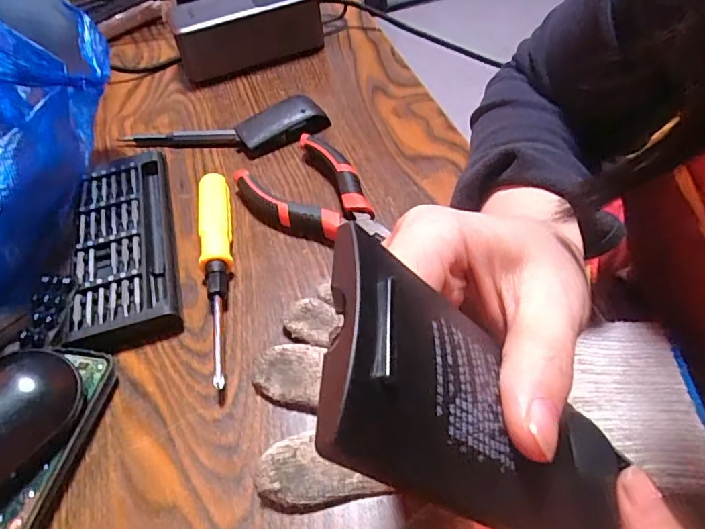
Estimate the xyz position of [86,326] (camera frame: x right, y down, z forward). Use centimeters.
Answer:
(-14.8, 3.5, 28.5)

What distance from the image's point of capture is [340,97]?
42.7 centimetres

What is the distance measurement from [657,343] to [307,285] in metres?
0.185

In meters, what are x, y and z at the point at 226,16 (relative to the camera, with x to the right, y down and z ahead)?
(-0.106, -0.208, 0.430)

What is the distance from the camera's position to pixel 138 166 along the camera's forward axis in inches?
14.64

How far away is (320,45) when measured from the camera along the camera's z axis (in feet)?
1.564

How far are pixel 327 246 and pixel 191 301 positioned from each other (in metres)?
0.089

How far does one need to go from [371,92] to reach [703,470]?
0.338 meters

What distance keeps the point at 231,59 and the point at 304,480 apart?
379 mm

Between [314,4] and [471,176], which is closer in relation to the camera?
[471,176]

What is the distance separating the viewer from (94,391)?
0.259 m

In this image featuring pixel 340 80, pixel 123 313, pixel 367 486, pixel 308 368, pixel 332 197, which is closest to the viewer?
pixel 367 486

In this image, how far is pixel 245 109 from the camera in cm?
42.5

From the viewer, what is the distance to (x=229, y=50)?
1.498 feet

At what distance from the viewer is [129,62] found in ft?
1.643

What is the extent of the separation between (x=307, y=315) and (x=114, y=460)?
0.119 metres

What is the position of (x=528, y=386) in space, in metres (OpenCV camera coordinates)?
(0.043, 0.029, 0.125)

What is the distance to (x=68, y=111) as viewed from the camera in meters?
0.339

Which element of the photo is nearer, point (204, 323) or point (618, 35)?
point (618, 35)

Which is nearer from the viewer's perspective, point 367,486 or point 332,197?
point 367,486

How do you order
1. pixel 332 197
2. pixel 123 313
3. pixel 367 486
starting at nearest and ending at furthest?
pixel 367 486, pixel 123 313, pixel 332 197

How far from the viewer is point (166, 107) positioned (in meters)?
0.440

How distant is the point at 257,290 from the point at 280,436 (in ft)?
0.305
